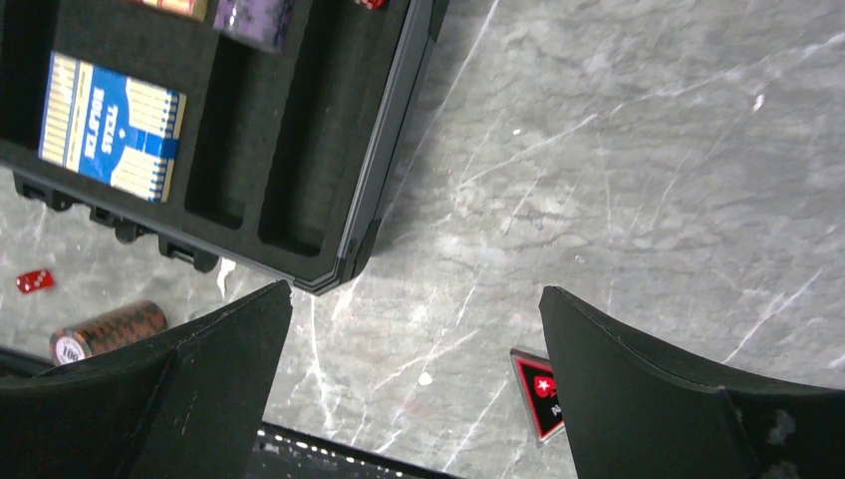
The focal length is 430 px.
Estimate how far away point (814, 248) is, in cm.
23.7
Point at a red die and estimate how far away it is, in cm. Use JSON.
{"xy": [36, 279], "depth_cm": 37.8}
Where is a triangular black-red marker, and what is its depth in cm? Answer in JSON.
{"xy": [535, 378], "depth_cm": 28.4}
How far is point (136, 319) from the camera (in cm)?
34.1
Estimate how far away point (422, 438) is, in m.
0.32
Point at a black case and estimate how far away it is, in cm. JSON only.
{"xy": [297, 112], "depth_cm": 24.7}
